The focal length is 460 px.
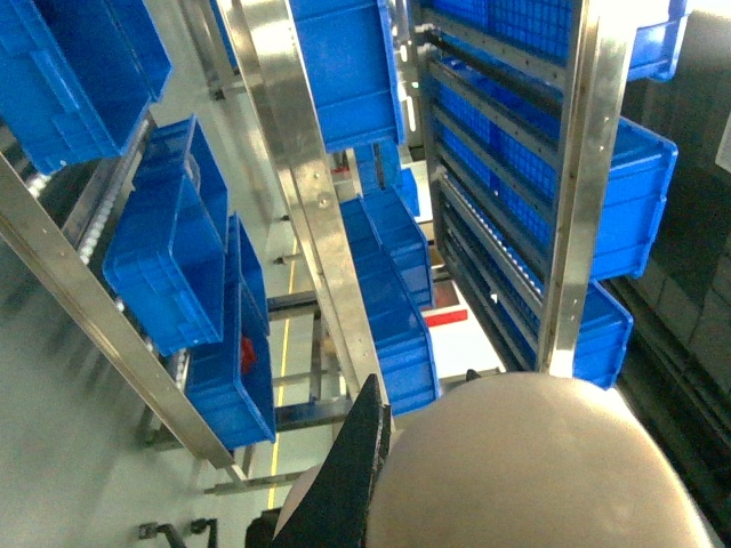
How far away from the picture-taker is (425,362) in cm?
128.8

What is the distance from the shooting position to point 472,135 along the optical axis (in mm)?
1570

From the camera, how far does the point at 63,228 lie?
930 mm

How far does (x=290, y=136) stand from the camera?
80.9 cm

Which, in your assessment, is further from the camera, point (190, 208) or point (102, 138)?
point (190, 208)

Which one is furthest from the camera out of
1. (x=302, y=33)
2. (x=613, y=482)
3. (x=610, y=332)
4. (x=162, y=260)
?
(x=610, y=332)

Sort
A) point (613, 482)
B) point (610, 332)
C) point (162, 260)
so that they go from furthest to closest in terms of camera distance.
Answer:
point (610, 332), point (162, 260), point (613, 482)

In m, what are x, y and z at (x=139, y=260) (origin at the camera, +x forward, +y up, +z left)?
(1.028, 0.053, 0.532)

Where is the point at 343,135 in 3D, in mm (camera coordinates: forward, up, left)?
(858, 279, 63)

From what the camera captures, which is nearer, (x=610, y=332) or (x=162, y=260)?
(x=162, y=260)

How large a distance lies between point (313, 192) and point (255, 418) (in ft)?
2.627

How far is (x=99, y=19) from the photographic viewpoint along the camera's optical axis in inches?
43.29

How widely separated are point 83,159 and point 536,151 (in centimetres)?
98.3

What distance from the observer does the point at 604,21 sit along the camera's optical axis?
0.786 m

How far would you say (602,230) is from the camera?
1122 mm

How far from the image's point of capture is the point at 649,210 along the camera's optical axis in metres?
1.099

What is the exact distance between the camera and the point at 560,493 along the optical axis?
6.6cm

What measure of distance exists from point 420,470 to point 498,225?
156.5 cm

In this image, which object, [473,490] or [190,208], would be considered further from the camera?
[190,208]

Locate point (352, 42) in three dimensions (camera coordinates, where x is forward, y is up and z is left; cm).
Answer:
(75.6, 39.9, 4.1)

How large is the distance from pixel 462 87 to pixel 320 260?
0.883 m

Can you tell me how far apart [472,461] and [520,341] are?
5.639ft

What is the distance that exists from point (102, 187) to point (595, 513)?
1.321 meters
